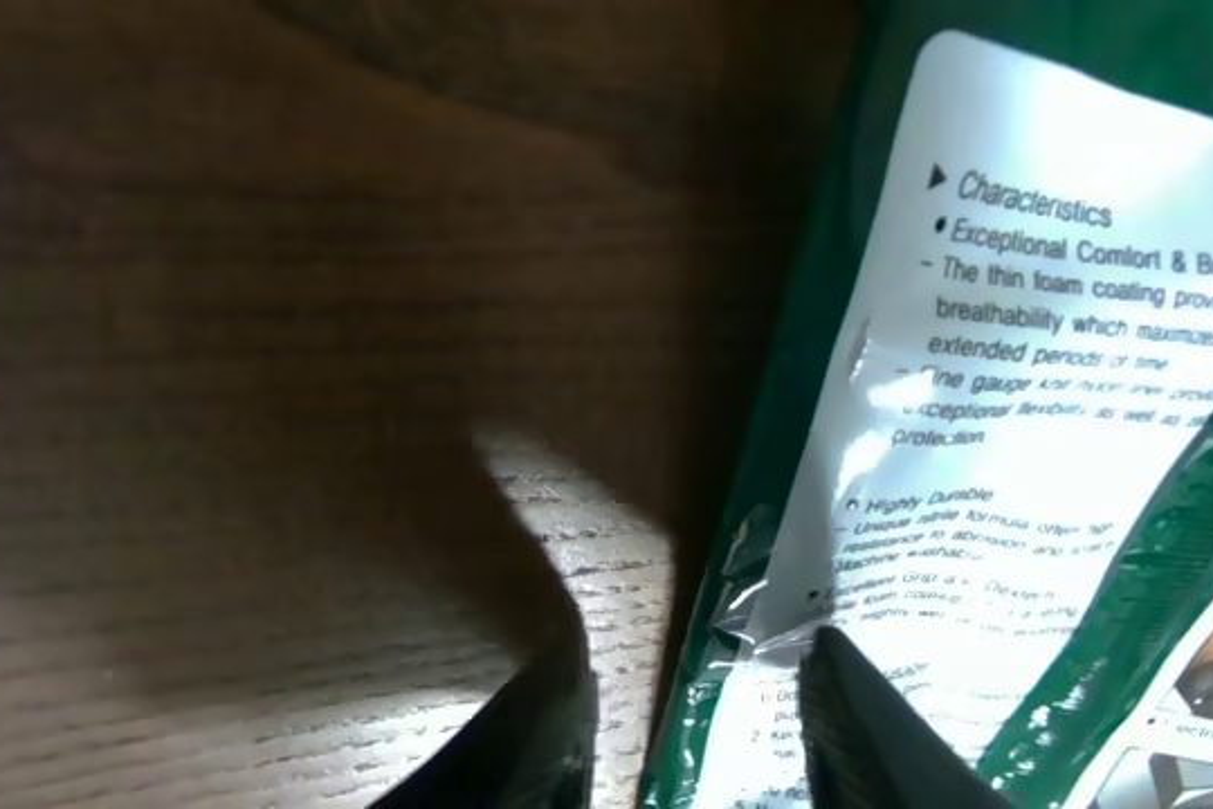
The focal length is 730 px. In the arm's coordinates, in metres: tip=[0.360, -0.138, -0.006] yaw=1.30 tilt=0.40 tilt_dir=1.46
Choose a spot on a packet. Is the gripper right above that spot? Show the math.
Packet: at (1070, 493)
Spot straight below the gripper: (676, 648)
Offset right in the picture: about 0.058 m
Offset up in the picture: about 0.016 m
Picture right, in the arm's axes = (cos(yaw), sin(yaw)) = (cos(1.30), sin(1.30)) = (0.267, 0.964)
Picture up, in the arm's axes = (-sin(yaw), cos(yaw)) = (-0.964, 0.267)
Move = offset right * picture right + offset up * picture up = 0.058 * (0.267, 0.964) + 0.016 * (-0.964, 0.267) = (0.000, 0.060) m
Target = tip + move = (0.360, -0.138) + (0.000, 0.060) = (0.360, -0.078) m
Length of the move = sqrt(0.000^2 + 0.060^2) = 0.060 m
Lined up (within 0.02 m)? 0.060 >= 0.02, so no
